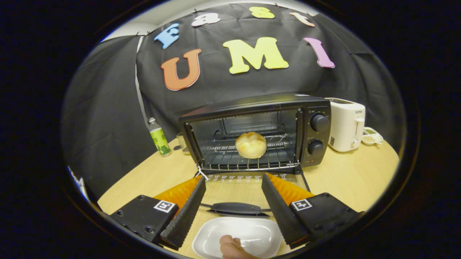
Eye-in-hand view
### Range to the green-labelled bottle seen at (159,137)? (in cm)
43.5 centimeters

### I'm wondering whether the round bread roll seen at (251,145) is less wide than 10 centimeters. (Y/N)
Y

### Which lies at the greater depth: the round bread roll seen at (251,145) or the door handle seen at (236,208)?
The round bread roll

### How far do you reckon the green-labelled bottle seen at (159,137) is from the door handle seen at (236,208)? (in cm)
44.2 centimeters

